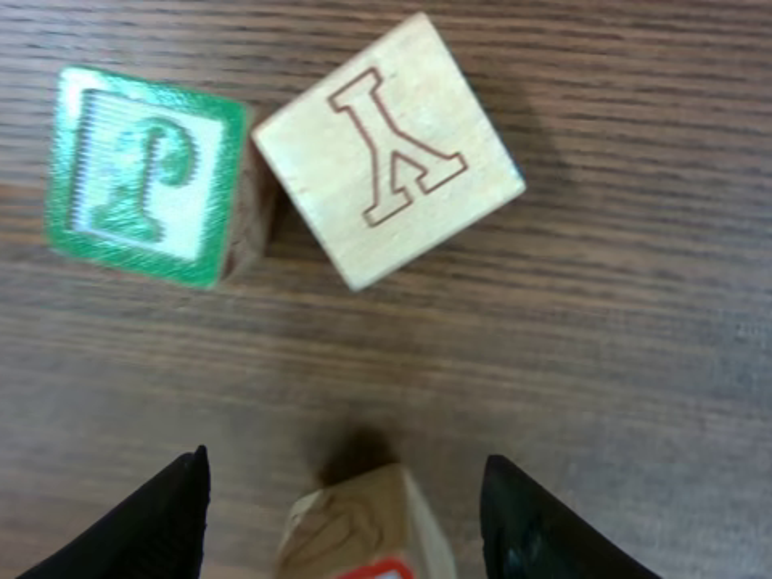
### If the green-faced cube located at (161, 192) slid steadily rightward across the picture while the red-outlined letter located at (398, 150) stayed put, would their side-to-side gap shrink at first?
yes

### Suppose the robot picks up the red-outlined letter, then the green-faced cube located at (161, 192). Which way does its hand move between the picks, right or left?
left

